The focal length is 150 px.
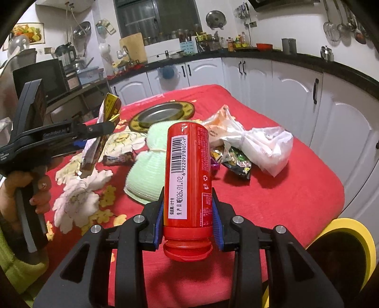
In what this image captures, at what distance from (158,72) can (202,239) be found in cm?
157.7

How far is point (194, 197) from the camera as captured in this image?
3.46 inches

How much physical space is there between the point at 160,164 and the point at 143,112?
12.66 inches

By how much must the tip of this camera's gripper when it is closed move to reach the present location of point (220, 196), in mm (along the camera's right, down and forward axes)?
(41, 17, 54)

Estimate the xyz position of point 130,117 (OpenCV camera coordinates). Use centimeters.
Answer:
(-19.7, -13.2, 46.0)

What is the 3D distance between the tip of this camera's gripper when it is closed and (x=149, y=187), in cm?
6.8

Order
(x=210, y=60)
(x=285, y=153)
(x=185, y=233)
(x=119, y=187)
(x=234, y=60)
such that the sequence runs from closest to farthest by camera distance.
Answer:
(x=185, y=233)
(x=285, y=153)
(x=119, y=187)
(x=234, y=60)
(x=210, y=60)

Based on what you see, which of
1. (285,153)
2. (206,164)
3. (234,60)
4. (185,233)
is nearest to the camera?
(185,233)

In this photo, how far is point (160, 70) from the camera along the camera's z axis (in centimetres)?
130.8

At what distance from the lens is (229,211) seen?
8.6cm

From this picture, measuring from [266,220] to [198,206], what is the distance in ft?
0.365

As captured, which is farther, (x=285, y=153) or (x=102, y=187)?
(x=102, y=187)

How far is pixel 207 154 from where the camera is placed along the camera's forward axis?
10.5 cm

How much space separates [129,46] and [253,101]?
1.715 meters

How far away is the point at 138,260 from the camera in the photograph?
0.049m

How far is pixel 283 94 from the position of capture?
2.247 ft

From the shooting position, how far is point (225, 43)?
1530 mm

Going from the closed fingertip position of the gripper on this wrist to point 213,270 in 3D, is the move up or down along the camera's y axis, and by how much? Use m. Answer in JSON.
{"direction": "down", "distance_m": 0.081}

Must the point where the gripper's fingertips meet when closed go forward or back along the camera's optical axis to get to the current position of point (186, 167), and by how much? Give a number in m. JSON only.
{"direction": "back", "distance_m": 0.035}

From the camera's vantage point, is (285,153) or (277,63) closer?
(285,153)

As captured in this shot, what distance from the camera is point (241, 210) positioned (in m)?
0.159

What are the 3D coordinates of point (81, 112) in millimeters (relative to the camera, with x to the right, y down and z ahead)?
(-959, -387, 996)

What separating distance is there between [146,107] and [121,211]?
436mm

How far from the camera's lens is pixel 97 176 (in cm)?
25.4

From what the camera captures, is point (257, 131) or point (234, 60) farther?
point (234, 60)

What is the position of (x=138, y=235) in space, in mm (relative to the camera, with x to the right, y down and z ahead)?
(-27, 43, 67)

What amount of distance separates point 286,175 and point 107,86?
1.644 meters
